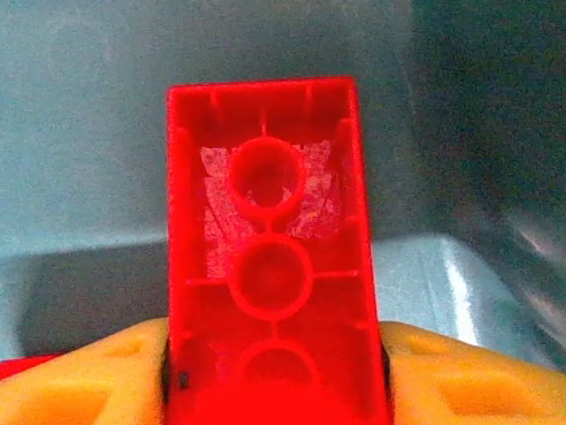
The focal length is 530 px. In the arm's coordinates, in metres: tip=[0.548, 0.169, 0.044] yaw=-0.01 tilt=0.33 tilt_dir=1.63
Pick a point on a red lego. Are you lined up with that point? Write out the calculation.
Red lego: at (269, 229)
Going straight down, the gripper lands at: (276, 346)
Gap right in the image ~ -0.001 m
Gap up in the image ~ 0.023 m
Image right, in the arm's axes = (cos(yaw), sin(yaw)) = (cos(-0.01), sin(-0.01)) = (1.000, -0.010)
Image up, in the arm's axes = (-sin(yaw), cos(yaw)) = (0.010, 1.000)
Move = gap right * image right + gap up * image up = -0.001 * (1.000, -0.010) + 0.023 * (0.010, 1.000) = (-0.001, 0.023) m
Goal = tip + move = (0.548, 0.169) + (-0.001, 0.023) = (0.547, 0.192) m
Length of the move = sqrt((-0.001)**2 + 0.023**2) = 0.023 m
Lined up (within 0.02 m)? 0.023 >= 0.02, so no
